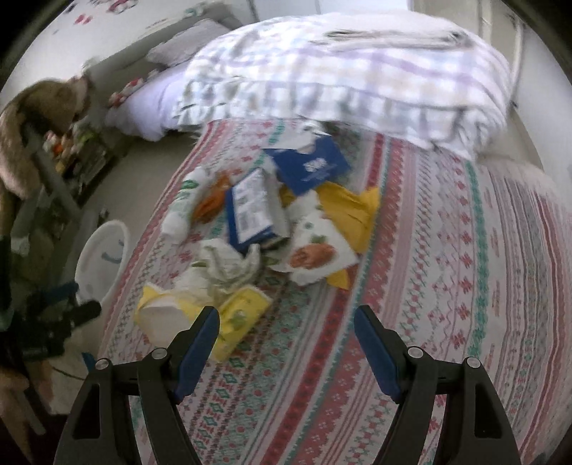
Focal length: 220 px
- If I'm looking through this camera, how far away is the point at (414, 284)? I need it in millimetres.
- 180 mm
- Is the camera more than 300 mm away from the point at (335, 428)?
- no
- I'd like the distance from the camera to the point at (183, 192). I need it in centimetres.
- 24.5 cm
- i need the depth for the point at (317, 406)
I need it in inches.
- 5.9 in
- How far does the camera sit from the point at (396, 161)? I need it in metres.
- 0.250 m
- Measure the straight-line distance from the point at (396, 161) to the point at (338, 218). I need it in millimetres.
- 138 mm
